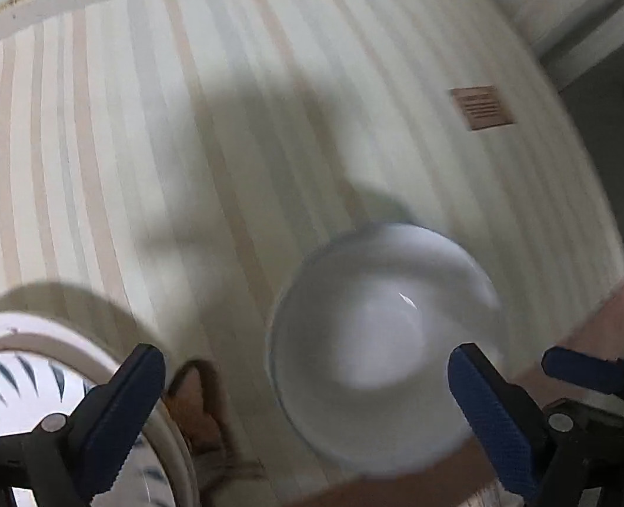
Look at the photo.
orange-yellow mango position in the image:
Not in view
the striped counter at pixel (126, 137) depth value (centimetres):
23.8
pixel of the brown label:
(482, 108)
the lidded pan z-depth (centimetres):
Lidded pan not visible
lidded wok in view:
No
